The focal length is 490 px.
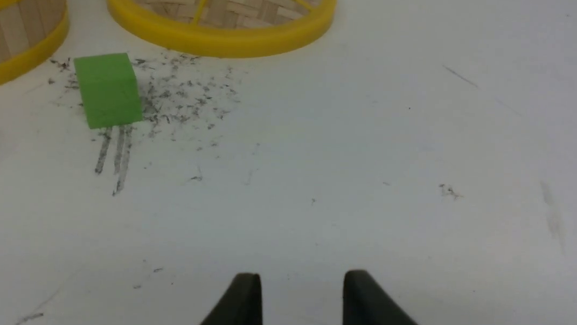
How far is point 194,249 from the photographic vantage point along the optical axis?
0.805 feet

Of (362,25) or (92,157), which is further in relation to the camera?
(362,25)

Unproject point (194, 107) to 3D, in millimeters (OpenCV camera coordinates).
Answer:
(-64, -38, 333)

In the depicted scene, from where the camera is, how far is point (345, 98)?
35.8 centimetres

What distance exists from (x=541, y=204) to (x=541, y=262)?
1.80 inches

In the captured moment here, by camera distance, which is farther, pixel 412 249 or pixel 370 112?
pixel 370 112

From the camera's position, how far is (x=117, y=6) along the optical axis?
1.298ft

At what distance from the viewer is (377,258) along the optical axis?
25.3cm

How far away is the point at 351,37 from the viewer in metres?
0.426

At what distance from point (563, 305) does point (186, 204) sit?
197 mm

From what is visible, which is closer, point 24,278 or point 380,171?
point 24,278

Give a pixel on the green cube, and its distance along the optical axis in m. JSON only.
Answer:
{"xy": [108, 90], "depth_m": 0.297}

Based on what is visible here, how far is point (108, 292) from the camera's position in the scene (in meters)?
0.223

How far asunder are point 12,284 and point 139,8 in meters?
0.249

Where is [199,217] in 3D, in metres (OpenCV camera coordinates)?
(-0.048, 0.030, 0.261)

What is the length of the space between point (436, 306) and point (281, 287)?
74 millimetres

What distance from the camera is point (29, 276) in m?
0.226

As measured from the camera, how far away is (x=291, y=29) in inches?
15.64
